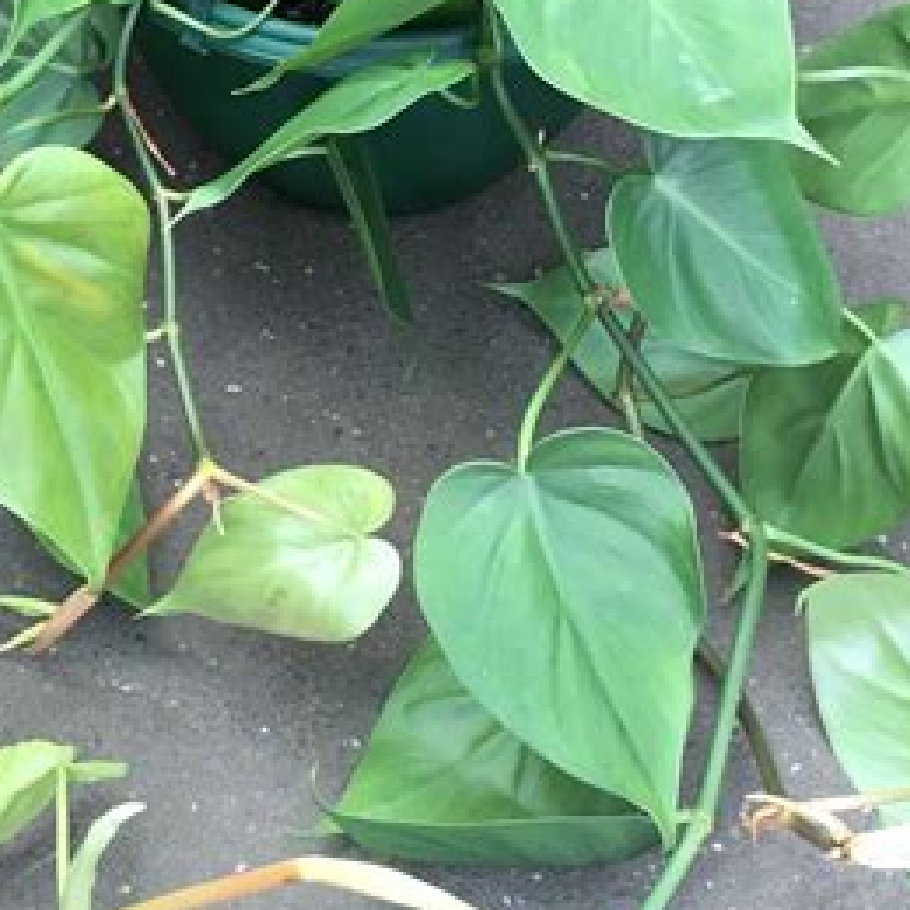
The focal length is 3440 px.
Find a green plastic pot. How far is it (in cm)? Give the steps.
Position in the image: (386, 152)
Endpoints: (141, 54), (565, 124)
Size in the image = sqrt((565 - 141)^2 + (124 - 54)^2) = 430 px
Actual size: about 14.5 cm
Depth = focal length * actual size / size in the image = 3440 * 14.5 / 430 = 116.0 cm
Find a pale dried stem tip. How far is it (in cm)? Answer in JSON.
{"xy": [316, 876], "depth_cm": 99.0}
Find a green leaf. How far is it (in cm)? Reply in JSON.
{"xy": [15, 341], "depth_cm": 96.2}
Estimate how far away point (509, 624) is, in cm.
98.1
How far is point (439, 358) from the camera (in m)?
1.196
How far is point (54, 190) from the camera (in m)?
0.965
